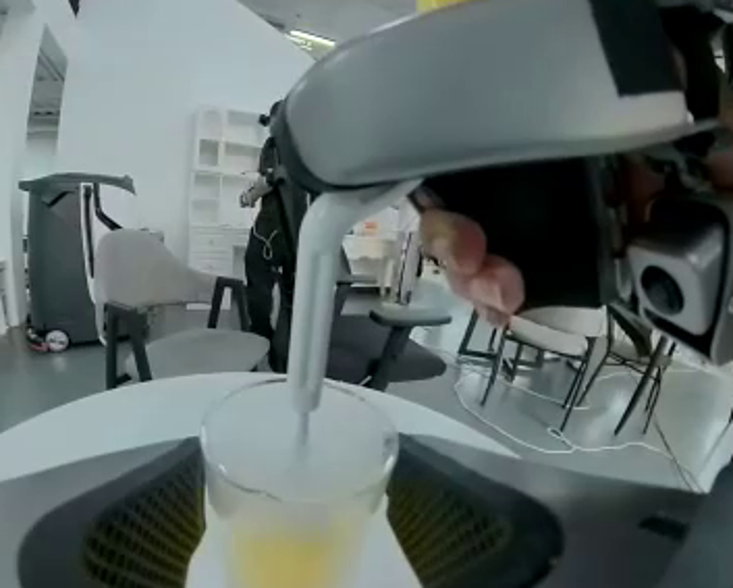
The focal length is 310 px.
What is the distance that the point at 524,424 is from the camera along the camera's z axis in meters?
1.59

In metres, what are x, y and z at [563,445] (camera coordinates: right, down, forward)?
(1.012, 0.744, 1.422)

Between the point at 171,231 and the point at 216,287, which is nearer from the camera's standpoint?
the point at 216,287

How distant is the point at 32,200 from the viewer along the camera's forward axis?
3.469 ft

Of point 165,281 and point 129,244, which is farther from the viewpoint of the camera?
point 165,281

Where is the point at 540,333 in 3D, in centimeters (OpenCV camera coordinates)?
(90.5, 20.2, 157.4)

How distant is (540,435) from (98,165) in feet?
12.75

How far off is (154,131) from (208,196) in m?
0.83

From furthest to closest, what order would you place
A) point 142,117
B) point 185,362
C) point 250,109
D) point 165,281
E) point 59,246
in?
point 250,109 → point 142,117 → point 59,246 → point 165,281 → point 185,362

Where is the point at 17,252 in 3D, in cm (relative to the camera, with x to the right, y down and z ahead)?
(-240.9, -29.0, 133.6)

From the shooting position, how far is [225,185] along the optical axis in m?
2.72

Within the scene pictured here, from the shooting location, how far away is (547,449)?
1384mm

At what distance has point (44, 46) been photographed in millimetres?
1310

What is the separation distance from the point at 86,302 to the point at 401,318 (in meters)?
1.81

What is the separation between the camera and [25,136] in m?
1.25

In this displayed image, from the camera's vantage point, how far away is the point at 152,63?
2102mm

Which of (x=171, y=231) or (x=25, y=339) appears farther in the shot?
(x=171, y=231)

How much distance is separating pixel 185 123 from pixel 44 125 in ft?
11.16

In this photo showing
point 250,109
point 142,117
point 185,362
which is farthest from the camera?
point 250,109

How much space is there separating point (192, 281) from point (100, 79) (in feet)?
9.16

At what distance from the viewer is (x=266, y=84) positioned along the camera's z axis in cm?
276.8

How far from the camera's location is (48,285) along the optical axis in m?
1.20

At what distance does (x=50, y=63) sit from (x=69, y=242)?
2.41m
